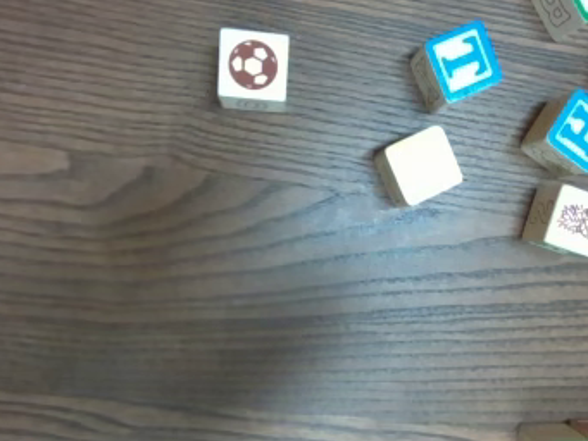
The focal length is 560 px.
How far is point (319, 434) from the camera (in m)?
0.307
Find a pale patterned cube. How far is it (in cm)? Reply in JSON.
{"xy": [250, 50], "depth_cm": 24.7}
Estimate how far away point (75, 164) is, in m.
0.272
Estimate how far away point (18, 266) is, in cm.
27.4
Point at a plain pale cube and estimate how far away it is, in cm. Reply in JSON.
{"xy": [416, 162], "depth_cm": 26.3}
